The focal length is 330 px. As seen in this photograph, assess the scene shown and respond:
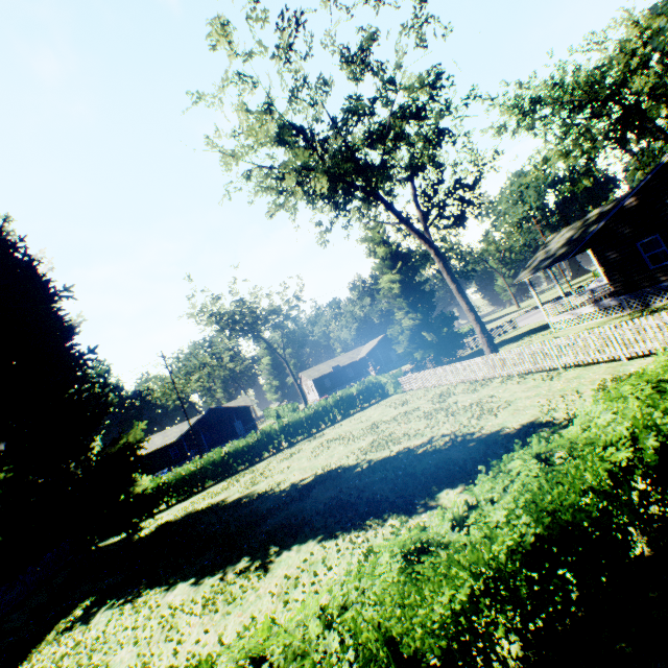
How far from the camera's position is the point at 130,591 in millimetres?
11133

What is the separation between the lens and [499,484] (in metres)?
4.26

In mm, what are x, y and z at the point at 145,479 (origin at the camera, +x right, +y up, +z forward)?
(-11572, -8944, 20516)

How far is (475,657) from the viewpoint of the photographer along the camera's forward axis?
9.77 feet

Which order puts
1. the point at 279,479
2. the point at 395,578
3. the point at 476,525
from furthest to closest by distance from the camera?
the point at 279,479
the point at 476,525
the point at 395,578

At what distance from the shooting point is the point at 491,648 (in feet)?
9.69

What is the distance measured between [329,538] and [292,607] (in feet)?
7.40

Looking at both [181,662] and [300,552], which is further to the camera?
[300,552]

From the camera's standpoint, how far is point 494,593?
3.13 meters

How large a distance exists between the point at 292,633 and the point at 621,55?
4617 cm

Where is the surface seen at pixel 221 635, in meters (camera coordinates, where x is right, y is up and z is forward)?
(-2.23, -5.98, 6.64)

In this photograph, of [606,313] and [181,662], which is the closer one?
[181,662]

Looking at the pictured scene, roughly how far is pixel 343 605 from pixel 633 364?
41.6 ft

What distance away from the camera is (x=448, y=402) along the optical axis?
17344 millimetres

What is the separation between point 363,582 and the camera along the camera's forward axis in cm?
357

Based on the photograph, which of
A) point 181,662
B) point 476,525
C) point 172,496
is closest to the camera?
point 476,525

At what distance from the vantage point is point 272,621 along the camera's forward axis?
340 centimetres

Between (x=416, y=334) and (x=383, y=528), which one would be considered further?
(x=416, y=334)

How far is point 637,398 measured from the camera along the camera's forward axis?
519 centimetres

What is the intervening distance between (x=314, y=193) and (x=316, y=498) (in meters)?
17.5

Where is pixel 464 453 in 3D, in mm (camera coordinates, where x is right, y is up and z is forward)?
(3977, -3628, 10141)

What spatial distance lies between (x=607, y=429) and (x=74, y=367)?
2126 cm

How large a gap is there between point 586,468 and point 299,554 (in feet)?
24.1
